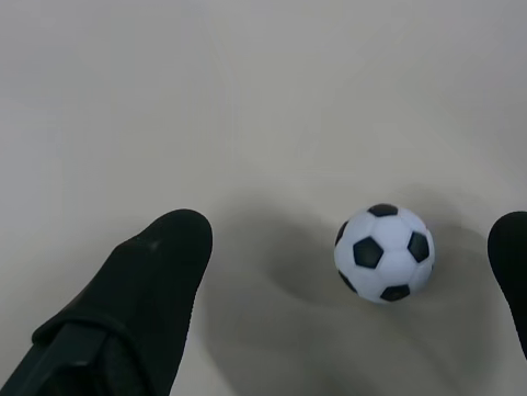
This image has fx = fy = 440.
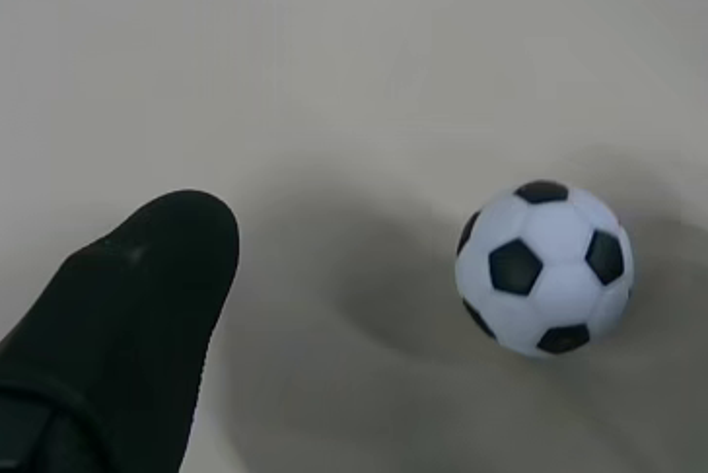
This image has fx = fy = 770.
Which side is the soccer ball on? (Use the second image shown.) Right
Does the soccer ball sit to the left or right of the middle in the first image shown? Right
